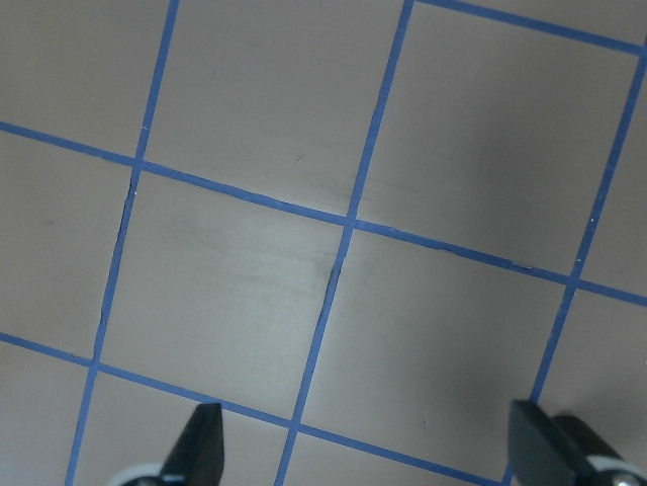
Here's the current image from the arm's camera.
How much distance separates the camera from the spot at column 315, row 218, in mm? Somewhere near 503 mm.
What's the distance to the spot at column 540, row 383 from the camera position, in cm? The spot at column 540, row 383 sits about 50.0 cm away.
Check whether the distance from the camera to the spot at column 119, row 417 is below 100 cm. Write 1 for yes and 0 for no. 1
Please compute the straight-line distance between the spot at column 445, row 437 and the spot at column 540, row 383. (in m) 0.118 m
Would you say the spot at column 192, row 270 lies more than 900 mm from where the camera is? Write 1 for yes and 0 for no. 0
